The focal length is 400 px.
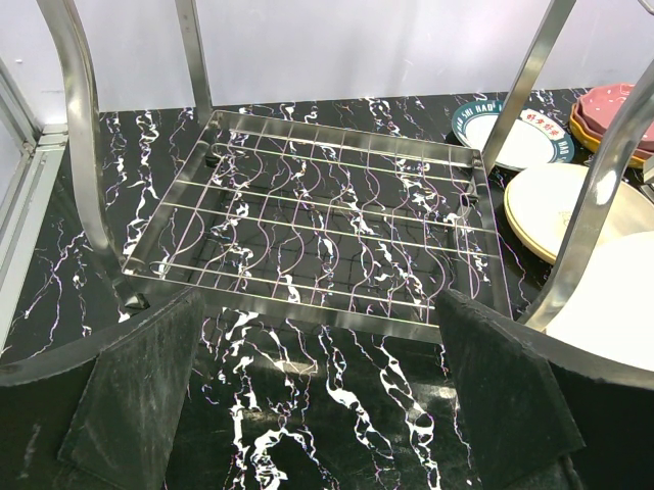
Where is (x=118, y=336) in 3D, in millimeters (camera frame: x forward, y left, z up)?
(94, 50, -21)

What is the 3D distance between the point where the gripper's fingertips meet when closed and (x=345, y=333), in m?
0.29

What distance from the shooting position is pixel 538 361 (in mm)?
82

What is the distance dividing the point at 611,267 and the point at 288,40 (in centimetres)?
56.4

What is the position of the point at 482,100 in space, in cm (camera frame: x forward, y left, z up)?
(76.8, -29.9, 28.8)

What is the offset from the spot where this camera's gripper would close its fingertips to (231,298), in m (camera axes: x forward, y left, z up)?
(0.217, 0.087, -0.027)

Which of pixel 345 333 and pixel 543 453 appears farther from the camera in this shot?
pixel 345 333

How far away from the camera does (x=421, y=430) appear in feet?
1.21

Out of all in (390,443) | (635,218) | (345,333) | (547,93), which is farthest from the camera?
(547,93)

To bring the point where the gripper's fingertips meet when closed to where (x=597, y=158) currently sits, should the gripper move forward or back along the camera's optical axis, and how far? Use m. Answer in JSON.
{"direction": "forward", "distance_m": 0.124}

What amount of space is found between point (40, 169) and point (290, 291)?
428 mm

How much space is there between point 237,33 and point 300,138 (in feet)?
0.62

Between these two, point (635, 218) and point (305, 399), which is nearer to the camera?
point (305, 399)

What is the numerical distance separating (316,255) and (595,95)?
2.044 ft

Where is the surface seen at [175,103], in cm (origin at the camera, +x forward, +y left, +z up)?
(66.8, 25.9, 24.5)

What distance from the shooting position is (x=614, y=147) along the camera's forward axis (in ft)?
0.86

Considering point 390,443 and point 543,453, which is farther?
point 390,443

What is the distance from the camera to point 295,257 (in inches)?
19.13

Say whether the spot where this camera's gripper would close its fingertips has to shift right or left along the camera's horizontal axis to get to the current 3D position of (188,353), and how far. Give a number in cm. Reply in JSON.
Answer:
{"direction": "left", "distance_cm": 4.4}

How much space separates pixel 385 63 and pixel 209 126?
1.127ft

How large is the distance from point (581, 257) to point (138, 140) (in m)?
0.60

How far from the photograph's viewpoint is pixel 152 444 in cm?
10.3

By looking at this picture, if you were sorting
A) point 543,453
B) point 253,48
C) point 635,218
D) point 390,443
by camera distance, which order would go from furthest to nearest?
point 253,48 > point 635,218 > point 390,443 > point 543,453

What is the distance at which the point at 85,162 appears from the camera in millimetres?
298

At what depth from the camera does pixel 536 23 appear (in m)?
0.70

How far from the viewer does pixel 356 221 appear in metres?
0.53

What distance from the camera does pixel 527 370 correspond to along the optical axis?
85 mm
